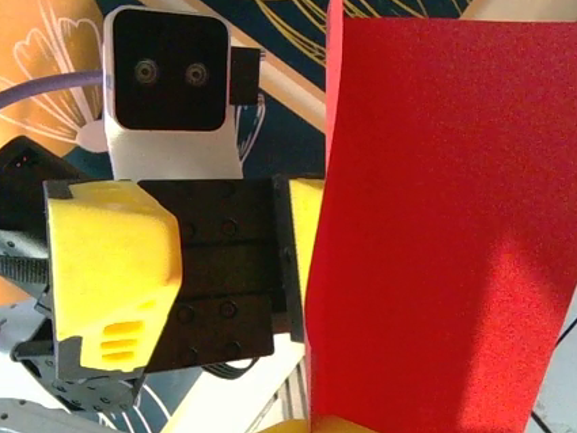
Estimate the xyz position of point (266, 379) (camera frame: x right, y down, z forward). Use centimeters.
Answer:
(-3.3, 24.6, 79.7)

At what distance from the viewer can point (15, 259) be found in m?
0.247

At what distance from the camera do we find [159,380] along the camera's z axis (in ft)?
2.572

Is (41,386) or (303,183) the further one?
(41,386)

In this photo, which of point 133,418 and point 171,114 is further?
point 133,418

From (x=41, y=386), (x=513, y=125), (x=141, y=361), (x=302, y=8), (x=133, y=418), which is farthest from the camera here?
(x=133, y=418)

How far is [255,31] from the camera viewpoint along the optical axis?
0.682 m

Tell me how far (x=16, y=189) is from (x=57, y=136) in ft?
1.574

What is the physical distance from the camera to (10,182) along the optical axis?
9.54 inches

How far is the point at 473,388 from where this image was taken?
13.2 cm

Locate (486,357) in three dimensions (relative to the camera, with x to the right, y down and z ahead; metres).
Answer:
(0.049, 0.035, 0.129)

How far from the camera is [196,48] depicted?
199 mm

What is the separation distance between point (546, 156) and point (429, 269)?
3.4cm

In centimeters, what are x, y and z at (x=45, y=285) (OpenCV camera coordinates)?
(-11.8, 3.4, 26.1)

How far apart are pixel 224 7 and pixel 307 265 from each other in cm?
56.8

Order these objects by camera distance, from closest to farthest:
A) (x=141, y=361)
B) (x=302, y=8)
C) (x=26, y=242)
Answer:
(x=141, y=361), (x=26, y=242), (x=302, y=8)

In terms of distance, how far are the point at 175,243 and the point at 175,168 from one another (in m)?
0.092

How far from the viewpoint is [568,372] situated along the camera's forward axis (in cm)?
35.7

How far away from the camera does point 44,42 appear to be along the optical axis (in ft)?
2.193

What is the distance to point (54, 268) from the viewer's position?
122mm

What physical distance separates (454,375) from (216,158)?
0.123m

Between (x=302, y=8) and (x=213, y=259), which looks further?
(x=302, y=8)

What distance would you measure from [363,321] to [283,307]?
0.292 feet
